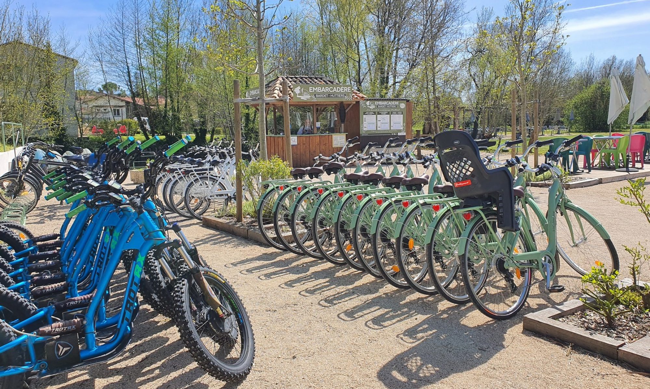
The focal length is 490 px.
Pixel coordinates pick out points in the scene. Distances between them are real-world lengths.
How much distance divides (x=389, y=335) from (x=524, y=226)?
1340 millimetres

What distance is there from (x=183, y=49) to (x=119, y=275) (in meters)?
22.6

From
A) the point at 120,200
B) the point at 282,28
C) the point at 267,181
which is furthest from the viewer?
the point at 282,28

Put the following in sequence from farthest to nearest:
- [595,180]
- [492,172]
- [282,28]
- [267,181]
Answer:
[595,180], [282,28], [267,181], [492,172]

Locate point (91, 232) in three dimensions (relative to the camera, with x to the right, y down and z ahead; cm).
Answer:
(-162, 27, 339)

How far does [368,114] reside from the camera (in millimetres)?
17984

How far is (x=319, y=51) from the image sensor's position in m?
29.6

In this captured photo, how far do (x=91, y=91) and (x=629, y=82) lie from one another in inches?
1693

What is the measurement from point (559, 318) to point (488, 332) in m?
0.48

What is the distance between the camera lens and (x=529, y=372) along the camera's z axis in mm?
2725

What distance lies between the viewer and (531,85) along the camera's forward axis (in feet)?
77.9

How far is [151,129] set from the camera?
82.3 ft

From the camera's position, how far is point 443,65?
24.3 metres

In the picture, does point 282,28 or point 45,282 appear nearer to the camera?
point 45,282

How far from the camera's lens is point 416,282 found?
13.5ft

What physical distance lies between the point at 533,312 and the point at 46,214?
320 inches

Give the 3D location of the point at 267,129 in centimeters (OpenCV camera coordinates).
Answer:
(-271, -308, 2328)

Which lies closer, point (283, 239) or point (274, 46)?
point (283, 239)

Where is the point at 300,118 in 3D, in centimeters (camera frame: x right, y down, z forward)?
(-134, -420, 2711)

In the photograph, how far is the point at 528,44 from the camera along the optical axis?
11.4 metres

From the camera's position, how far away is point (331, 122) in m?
20.5

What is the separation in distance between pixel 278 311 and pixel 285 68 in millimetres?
5533

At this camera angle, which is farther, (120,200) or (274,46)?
(274,46)
